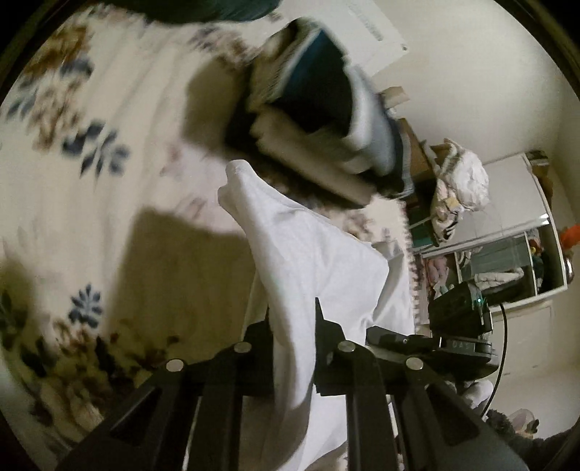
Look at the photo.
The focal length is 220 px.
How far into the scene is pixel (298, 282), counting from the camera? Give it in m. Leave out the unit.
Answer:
0.105
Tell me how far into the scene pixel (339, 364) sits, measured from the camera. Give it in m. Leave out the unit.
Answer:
0.075
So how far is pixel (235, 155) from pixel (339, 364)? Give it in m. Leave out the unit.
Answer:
0.255
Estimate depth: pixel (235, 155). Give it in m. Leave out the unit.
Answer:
0.257
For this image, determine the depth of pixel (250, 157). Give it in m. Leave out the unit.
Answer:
0.274
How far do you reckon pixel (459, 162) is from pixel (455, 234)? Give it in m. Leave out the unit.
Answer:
1.107
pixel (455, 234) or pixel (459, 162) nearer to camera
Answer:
pixel (459, 162)
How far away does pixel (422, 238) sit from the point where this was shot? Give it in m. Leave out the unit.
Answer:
2.011
